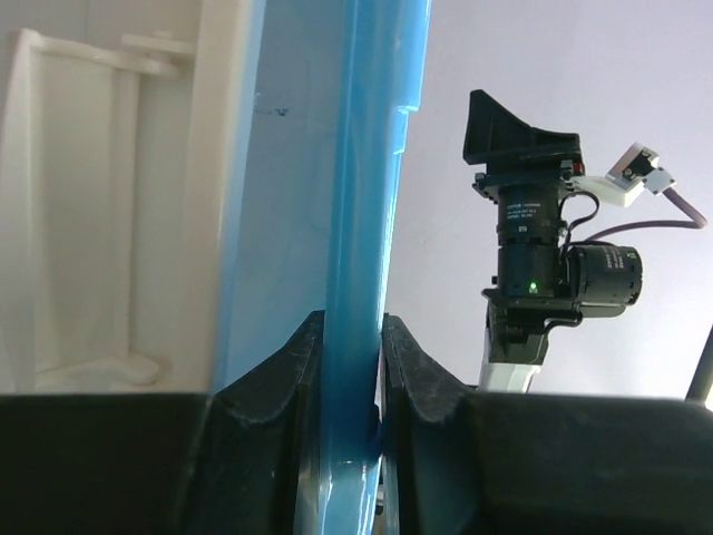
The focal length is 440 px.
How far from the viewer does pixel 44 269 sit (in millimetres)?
100

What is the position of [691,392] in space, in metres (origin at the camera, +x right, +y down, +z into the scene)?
(0.727, 0.268, 0.938)

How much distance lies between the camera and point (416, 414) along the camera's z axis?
0.200ft

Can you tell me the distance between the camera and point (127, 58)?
106mm

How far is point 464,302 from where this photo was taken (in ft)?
3.04

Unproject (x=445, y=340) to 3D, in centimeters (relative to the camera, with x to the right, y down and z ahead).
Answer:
(19.3, 15.5, 95.3)

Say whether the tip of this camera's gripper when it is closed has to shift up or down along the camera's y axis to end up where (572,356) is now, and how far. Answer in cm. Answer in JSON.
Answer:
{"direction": "down", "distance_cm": 17.1}

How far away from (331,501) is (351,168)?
0.277 feet

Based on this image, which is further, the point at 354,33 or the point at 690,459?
the point at 354,33

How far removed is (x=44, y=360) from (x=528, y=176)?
39.6 centimetres

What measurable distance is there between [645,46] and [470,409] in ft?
3.24

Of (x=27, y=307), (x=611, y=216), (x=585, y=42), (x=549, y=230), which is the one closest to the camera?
(x=27, y=307)

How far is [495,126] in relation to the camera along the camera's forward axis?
0.41 meters

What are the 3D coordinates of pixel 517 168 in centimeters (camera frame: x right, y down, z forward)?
(15.0, -9.4, 40.6)

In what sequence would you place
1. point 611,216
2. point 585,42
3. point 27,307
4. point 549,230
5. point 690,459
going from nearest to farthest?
point 690,459 < point 27,307 < point 549,230 < point 585,42 < point 611,216

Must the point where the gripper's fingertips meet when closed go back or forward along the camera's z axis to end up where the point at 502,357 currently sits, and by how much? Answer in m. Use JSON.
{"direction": "forward", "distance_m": 0.316}

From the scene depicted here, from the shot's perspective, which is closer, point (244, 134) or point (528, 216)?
point (244, 134)

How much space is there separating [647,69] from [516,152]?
0.60 meters

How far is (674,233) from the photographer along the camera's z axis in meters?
0.86

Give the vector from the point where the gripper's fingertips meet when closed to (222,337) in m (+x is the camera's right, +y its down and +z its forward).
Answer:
(-0.033, 0.001, -0.035)

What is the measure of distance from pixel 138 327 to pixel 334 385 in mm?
61

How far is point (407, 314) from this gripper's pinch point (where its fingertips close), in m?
0.81

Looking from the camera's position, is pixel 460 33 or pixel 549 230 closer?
pixel 549 230

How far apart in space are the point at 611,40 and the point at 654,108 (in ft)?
0.49

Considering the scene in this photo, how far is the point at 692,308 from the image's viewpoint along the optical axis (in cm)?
89.7

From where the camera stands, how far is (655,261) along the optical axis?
878 mm

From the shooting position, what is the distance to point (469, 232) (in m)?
0.89
